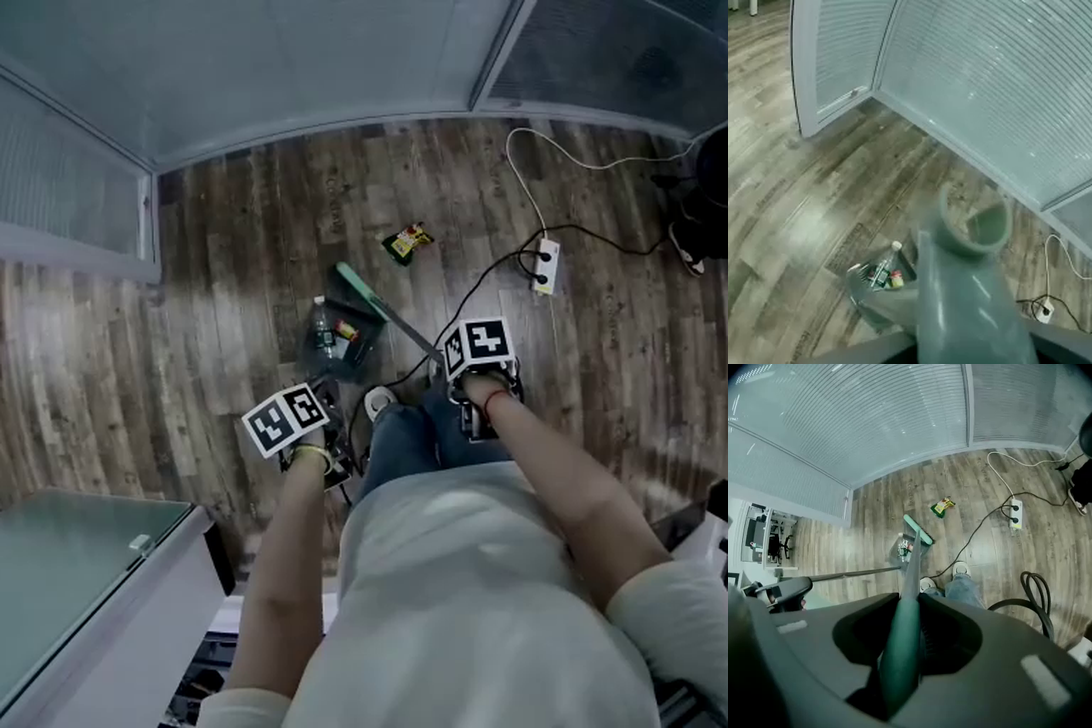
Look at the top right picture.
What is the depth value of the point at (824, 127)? Somewhere near 956 millimeters.
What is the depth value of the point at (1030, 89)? Somewhere near 700 millimeters.
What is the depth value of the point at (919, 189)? Somewhere near 893 millimeters.
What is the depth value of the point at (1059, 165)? Somewhere near 807 millimeters.
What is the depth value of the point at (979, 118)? Somewhere near 925 millimeters.
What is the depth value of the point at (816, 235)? Somewhere near 678 millimeters.
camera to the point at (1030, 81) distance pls 682 millimeters.
